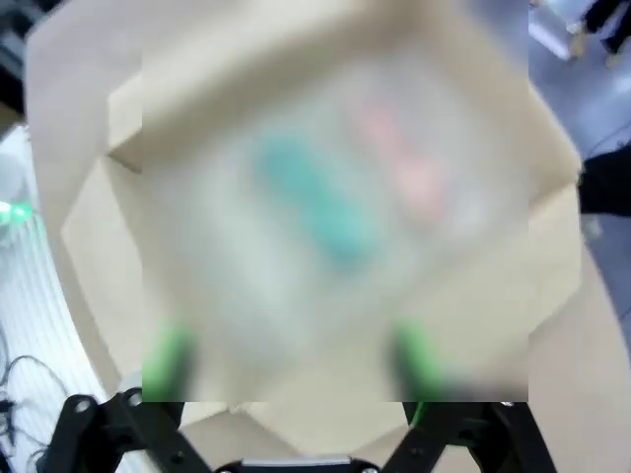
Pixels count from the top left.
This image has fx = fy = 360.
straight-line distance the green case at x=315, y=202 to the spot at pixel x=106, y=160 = 20.5 cm
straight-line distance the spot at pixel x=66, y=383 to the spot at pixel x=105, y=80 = 52.6 cm
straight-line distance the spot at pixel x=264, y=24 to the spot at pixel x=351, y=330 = 32.0 cm
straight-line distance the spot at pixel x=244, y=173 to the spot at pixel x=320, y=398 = 23.4 cm
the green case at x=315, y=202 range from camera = 35.1 cm
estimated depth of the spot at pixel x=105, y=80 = 41.4 cm
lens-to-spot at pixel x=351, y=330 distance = 33.7 cm
